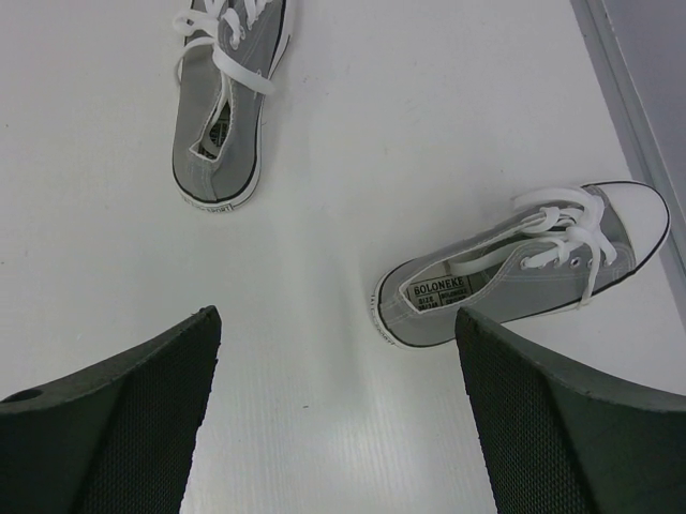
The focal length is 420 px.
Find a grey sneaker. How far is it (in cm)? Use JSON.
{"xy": [575, 241], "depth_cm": 27.7}
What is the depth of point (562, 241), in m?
0.275
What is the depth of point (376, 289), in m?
0.316
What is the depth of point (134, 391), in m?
0.087
